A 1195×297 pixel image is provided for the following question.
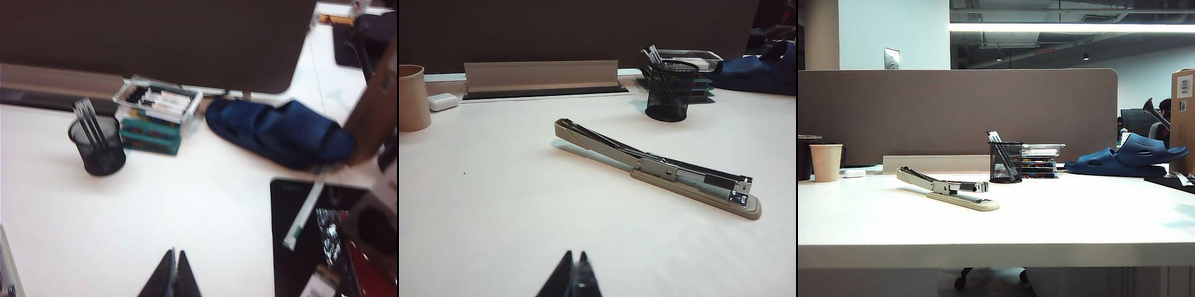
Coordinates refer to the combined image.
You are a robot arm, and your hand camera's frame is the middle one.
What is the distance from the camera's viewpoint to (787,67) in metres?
0.676

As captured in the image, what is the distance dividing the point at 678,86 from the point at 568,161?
254 millimetres

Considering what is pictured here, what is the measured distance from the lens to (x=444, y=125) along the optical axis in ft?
1.607

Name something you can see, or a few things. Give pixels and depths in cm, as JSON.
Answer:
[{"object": "stapler", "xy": [658, 170], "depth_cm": 36.7}, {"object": "table", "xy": [492, 204], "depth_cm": 32.7}]

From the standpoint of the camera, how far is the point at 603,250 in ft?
0.910

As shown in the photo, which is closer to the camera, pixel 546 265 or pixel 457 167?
pixel 546 265

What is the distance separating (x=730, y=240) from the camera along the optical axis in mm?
296

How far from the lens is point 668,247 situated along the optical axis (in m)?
0.284

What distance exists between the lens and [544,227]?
0.983ft

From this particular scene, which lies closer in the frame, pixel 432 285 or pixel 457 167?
pixel 432 285

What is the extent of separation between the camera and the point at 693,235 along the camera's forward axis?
30.0cm

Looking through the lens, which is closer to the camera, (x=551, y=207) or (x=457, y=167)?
(x=551, y=207)

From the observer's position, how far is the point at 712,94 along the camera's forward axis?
65.1cm

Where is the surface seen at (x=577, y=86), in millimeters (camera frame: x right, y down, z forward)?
(-62, -158, 703)

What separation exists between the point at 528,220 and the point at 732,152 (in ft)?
1.085

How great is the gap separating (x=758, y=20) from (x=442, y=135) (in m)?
1.426

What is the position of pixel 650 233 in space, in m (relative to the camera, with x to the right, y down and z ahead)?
(0.051, 0.090, 0.299)

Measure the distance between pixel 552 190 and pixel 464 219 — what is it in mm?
102
